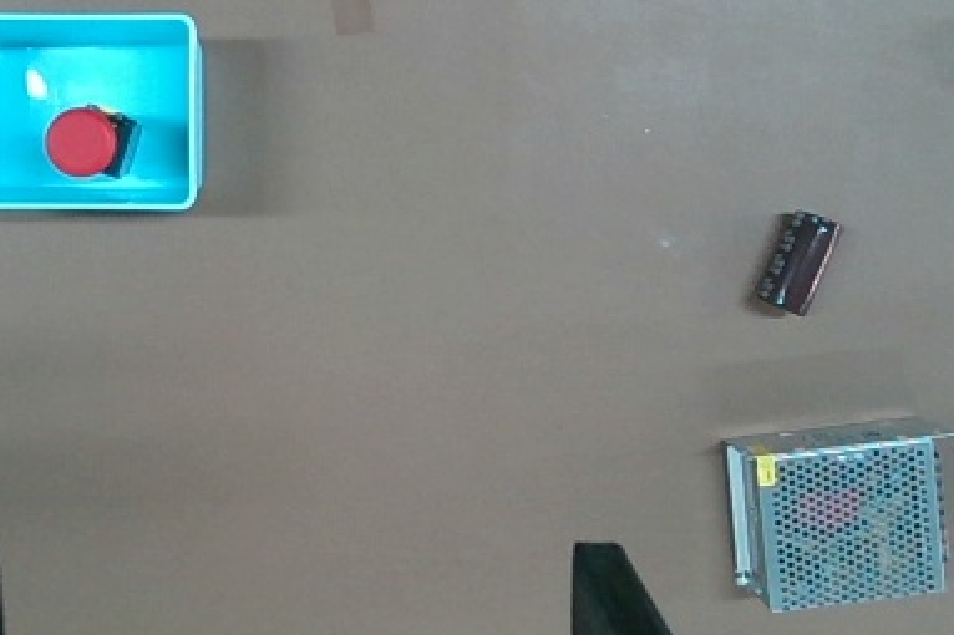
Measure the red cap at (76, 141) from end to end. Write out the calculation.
True size ≈ 4.1 cm
Edge pixels: (46, 141), (118, 141)
Apparent size = 118 - 46 = 72 px
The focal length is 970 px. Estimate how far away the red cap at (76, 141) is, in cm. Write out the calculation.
Depth = focal length * true size / apparent size = 970 * 4.1 / 72 = 55.2 cm
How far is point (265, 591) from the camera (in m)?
0.63
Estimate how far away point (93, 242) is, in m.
0.61
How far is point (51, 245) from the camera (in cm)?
61.5
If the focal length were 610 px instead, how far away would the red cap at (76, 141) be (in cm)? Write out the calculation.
Depth = focal length * true size / apparent size = 610 * 4.1 / 72 = 34.7 cm
